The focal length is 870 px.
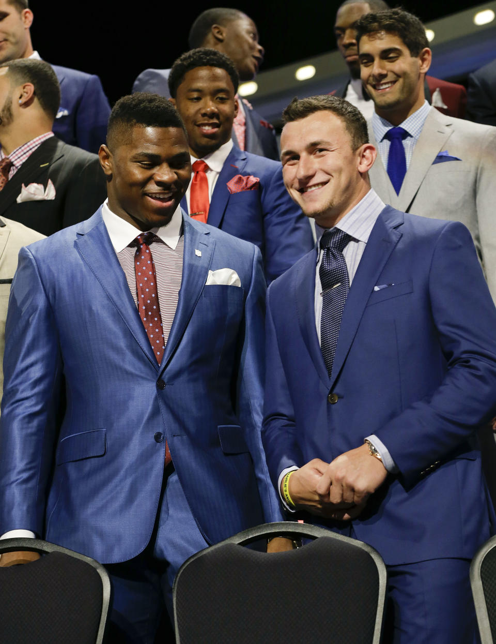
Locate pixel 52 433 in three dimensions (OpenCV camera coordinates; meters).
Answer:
(-0.51, 0.29, 2.24)

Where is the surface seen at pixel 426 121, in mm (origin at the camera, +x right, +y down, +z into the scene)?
(667, -747, 3240)

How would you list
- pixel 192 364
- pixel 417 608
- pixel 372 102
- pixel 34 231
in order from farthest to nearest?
pixel 372 102, pixel 34 231, pixel 192 364, pixel 417 608

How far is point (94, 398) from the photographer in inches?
86.1

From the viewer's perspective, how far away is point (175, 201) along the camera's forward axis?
2410mm

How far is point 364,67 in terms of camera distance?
3381 mm

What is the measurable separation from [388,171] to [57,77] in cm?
163

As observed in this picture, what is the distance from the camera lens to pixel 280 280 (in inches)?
94.9

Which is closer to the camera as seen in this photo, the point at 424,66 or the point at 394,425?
the point at 394,425

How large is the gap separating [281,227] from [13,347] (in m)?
1.29

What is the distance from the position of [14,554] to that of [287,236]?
1.62m

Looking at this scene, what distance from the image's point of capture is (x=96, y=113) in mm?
4156

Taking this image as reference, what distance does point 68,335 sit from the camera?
87.9 inches

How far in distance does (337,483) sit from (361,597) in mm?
262

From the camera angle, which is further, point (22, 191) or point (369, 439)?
point (22, 191)

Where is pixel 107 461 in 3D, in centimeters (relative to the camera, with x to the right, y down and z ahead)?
(-35, 35, 216)

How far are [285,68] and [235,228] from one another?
10.6 feet

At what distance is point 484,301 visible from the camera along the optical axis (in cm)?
206

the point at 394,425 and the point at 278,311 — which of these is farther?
the point at 278,311

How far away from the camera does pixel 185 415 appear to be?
7.21 ft

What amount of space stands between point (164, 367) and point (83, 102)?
2.35m

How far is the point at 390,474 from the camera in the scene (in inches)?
78.6

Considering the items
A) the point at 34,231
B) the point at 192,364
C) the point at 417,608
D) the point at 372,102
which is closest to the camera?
the point at 417,608
